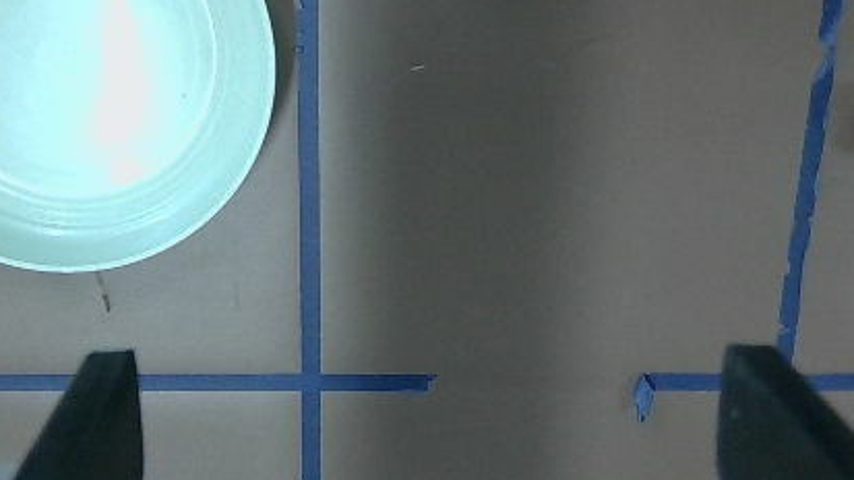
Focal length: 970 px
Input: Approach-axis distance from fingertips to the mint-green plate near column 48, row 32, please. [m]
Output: ~0.287 m.
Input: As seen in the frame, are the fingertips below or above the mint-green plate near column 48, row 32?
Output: Below.
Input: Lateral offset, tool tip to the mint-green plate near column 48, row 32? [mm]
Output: Left 158 mm.
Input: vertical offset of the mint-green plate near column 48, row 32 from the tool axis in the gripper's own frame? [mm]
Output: Up 27 mm.
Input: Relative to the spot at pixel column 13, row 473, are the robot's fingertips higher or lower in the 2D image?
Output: Higher.
